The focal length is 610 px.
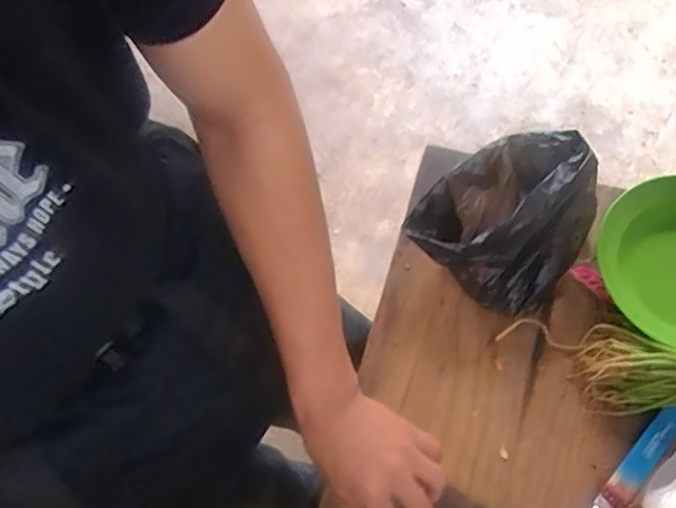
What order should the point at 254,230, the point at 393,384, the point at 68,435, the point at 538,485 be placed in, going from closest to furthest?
1. the point at 68,435
2. the point at 254,230
3. the point at 538,485
4. the point at 393,384

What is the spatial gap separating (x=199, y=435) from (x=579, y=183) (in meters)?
0.41

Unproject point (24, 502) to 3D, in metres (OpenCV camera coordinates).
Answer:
(-0.178, 0.148, 0.397)

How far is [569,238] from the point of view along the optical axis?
603mm

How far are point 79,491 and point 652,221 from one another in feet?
1.96

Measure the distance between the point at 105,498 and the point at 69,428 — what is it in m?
0.07

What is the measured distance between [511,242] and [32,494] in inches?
16.59

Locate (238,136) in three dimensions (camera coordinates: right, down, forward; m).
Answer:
(-0.056, -0.072, 0.414)

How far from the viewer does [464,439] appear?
570 millimetres

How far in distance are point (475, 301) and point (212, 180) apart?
297 millimetres

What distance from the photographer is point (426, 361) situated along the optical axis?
607mm

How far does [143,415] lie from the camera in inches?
16.31

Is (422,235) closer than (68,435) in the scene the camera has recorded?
No

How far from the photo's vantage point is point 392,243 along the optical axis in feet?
5.29

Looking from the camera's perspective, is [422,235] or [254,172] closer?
[254,172]

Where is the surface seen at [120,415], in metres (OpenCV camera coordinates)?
(-0.128, 0.101, 0.405)

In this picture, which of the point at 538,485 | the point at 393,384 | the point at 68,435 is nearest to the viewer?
the point at 68,435

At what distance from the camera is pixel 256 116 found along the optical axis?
1.314 ft

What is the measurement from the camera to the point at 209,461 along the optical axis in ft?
1.61

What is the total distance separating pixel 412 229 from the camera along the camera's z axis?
610 mm

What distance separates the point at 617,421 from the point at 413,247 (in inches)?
10.89

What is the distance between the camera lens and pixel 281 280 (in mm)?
460

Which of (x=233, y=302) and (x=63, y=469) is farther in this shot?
(x=233, y=302)
